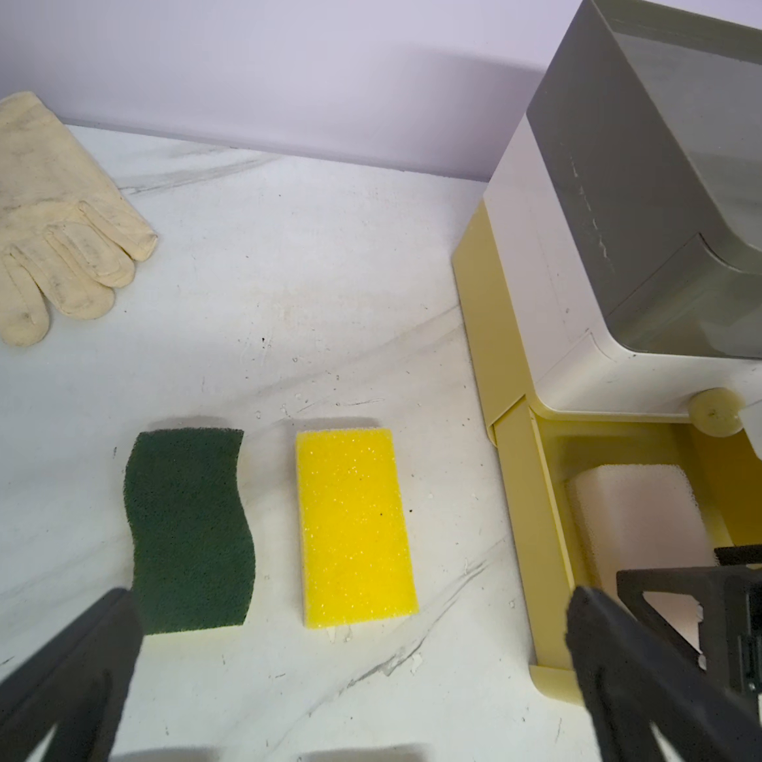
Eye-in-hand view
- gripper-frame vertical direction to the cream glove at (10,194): up
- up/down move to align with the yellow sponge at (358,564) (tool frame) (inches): down by 5.6
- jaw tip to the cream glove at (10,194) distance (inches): 17.1
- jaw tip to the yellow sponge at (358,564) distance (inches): 7.6
